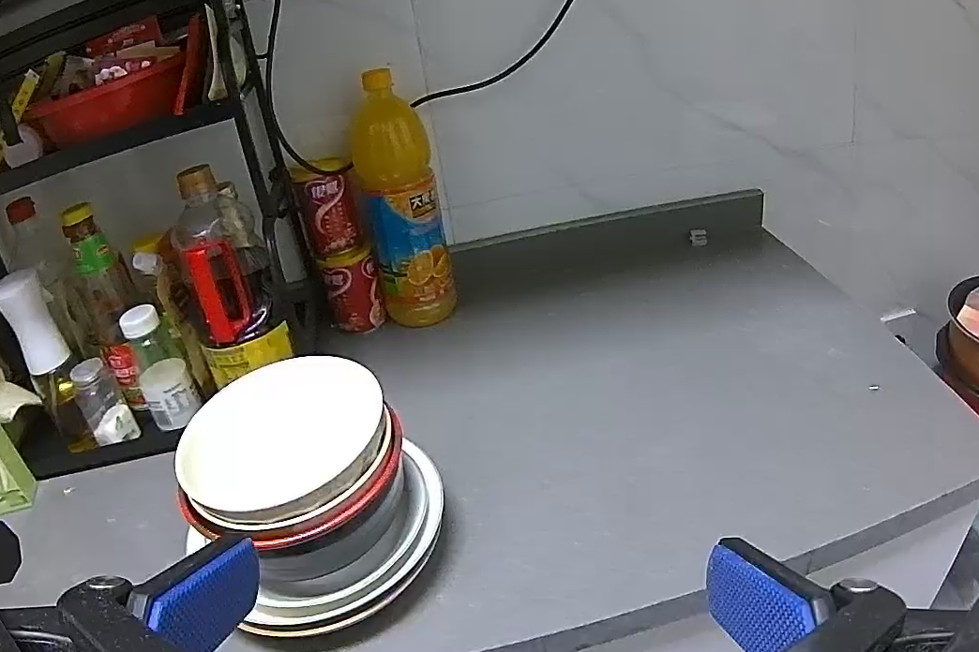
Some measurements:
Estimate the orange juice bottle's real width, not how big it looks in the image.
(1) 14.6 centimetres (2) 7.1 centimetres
(2) 7.1 centimetres
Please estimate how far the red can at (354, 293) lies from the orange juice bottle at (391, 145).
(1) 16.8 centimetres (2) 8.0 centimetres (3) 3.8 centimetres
(1) 16.8 centimetres
